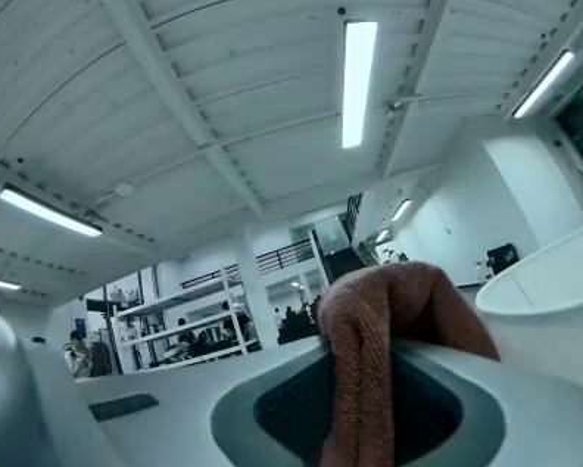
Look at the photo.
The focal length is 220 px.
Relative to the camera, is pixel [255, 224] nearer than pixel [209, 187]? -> No
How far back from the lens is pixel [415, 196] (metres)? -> The depth is 4.23 m.
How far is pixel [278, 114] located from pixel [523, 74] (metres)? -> Straight line: 3.37 m.
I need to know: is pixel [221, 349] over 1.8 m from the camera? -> Yes
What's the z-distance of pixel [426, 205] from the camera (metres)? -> Roughly 4.11 m from the viewpoint.
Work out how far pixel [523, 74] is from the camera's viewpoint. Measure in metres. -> Roughly 1.52 m from the viewpoint.
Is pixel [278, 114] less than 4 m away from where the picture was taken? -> Yes
